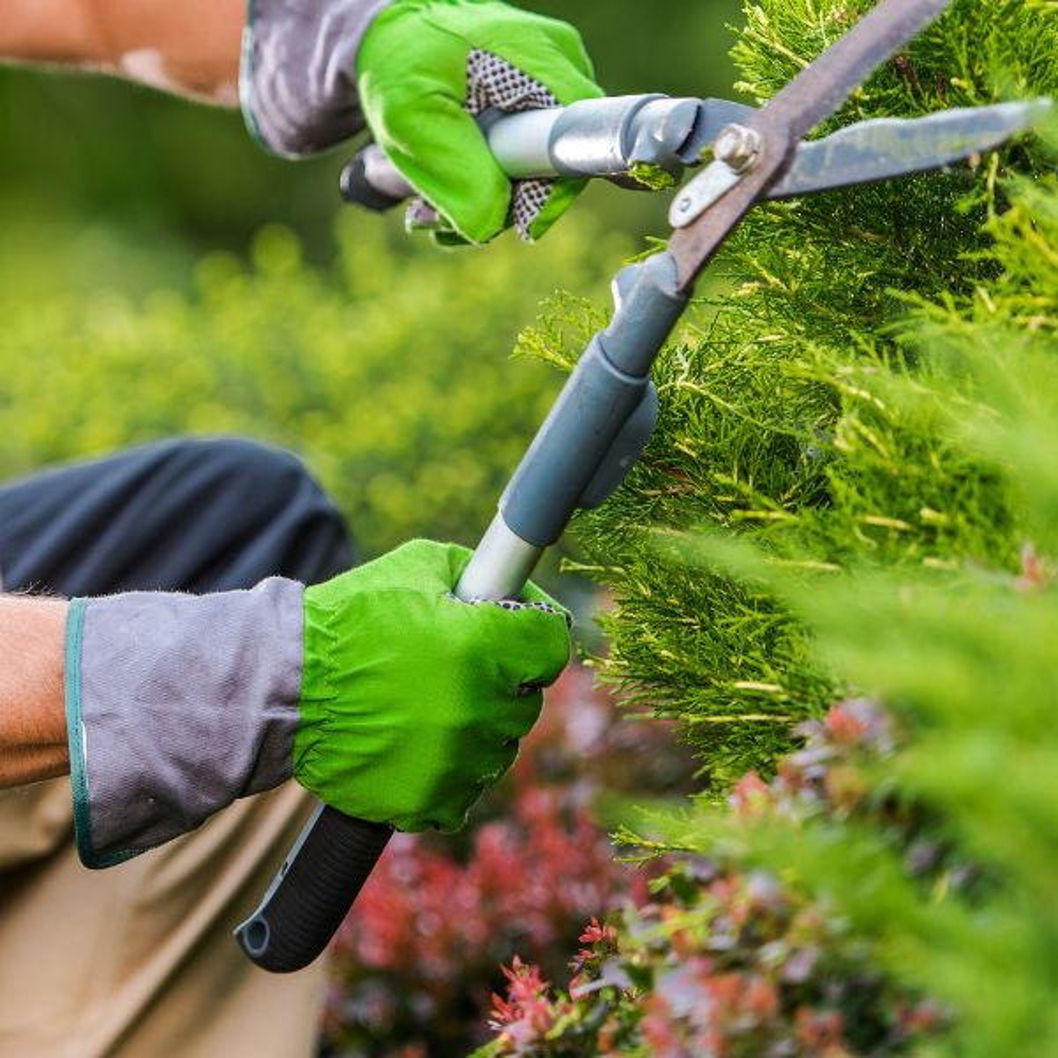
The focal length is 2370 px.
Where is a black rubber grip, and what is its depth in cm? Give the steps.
Position in the image: (312, 891)
Opposite edges: (260, 965), (362, 820)
Size in the image = √((362 - 260)² + (965 - 820)²) = 177 px
True size ≈ 7.0 cm
Depth = focal length × true size / size in the image = 2370 × 7.0 / 177 = 93.7 cm
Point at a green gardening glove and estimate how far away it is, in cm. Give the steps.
Position in the image: (417, 688)
Opposite edges: (339, 808), (529, 586)
Size in the image = √((529 - 339)² + (808 - 586)²) = 292 px
True size ≈ 11.1 cm
Depth = focal length × true size / size in the image = 2370 × 11.1 / 292 = 90.1 cm
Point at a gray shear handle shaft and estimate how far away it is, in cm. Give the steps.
Position in the image: (491, 577)
Opposite edges: (268, 968), (670, 260)
Size in the image = √((670 - 268)² + (968 - 260)²) = 814 px
True size ≈ 30.3 cm
Depth = focal length × true size / size in the image = 2370 × 30.3 / 814 = 88.2 cm
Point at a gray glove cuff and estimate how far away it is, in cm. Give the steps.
Position in the image: (178, 709)
Opposite edges: (80, 854), (274, 579)
Size in the image = √((274 - 80)² + (854 - 579)²) = 337 px
True size ≈ 12.7 cm
Depth = focal length × true size / size in the image = 2370 × 12.7 / 337 = 89.3 cm
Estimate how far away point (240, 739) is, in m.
0.892
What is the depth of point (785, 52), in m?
0.904
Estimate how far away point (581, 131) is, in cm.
94.1
